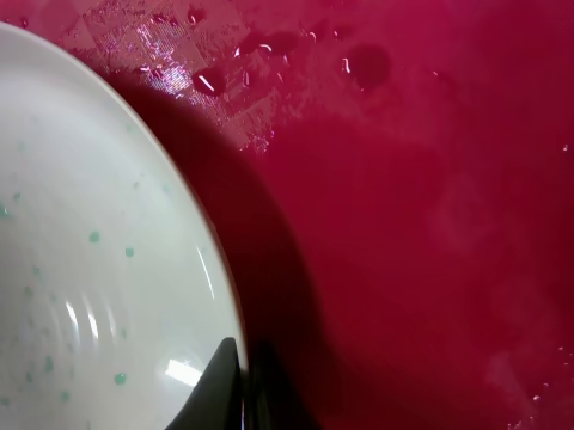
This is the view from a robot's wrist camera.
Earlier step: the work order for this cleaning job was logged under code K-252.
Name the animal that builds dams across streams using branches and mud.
Beaver
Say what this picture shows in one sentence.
A close-up of dark gripper tips at the rim of a pale, round dish resting on a wet red surface.
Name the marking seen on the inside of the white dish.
Small green speckles
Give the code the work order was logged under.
K-252
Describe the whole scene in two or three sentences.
A white dish with scattered green specks sits at the left, partly out of frame, on a glossy red surface. Drops of liquid are scattered over the red surface, and the dish casts a dark shadow on it. Dark, pointed gripper tips reach in from the bottom edge at the rim of the dish.
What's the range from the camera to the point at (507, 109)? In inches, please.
around 3.2 inches
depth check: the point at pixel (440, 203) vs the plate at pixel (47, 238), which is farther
the plate
